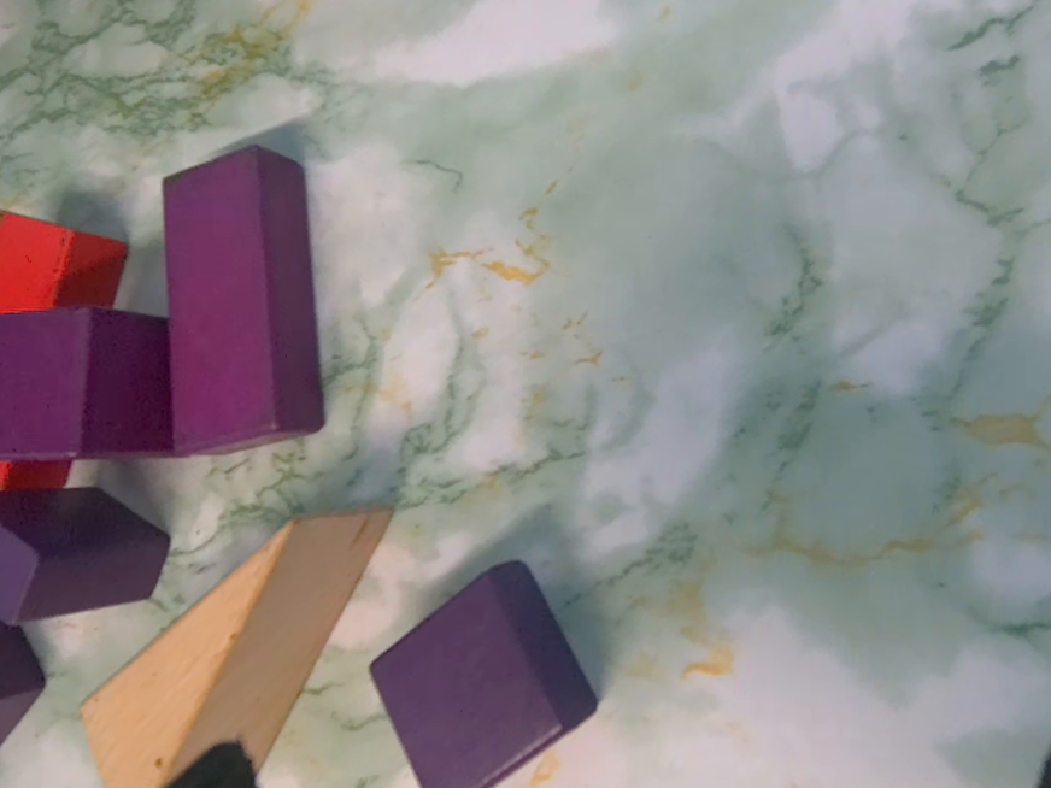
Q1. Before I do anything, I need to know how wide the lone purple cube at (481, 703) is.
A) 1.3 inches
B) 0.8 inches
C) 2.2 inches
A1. A

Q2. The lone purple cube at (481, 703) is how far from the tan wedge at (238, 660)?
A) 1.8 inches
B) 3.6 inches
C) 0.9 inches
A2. A

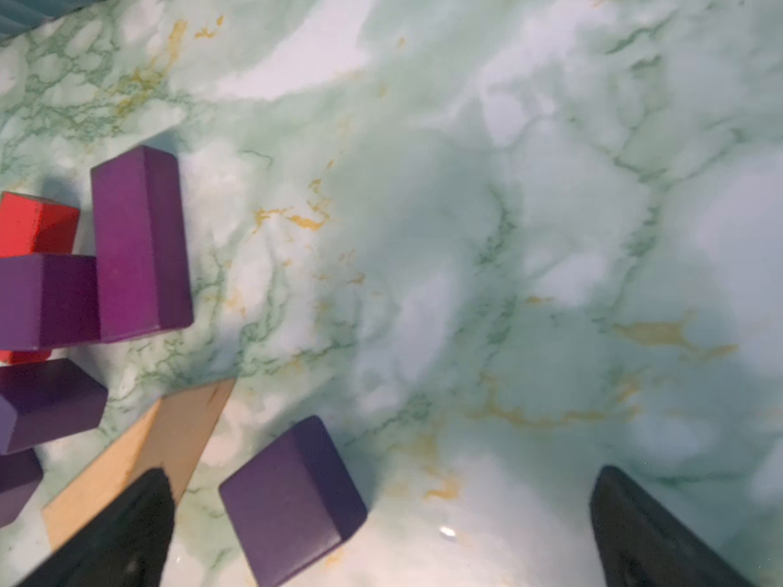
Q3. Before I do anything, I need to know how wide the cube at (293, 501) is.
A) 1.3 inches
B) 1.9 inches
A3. A

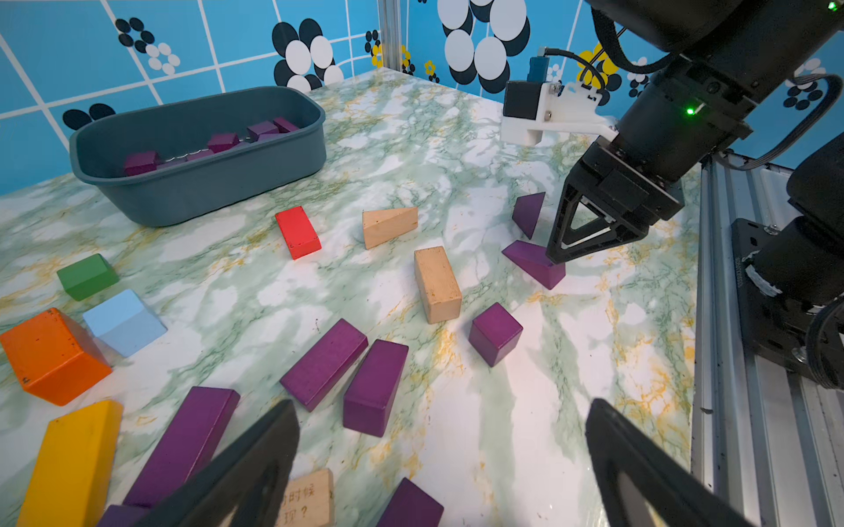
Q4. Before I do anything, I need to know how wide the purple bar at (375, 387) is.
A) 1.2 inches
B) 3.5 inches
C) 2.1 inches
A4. A

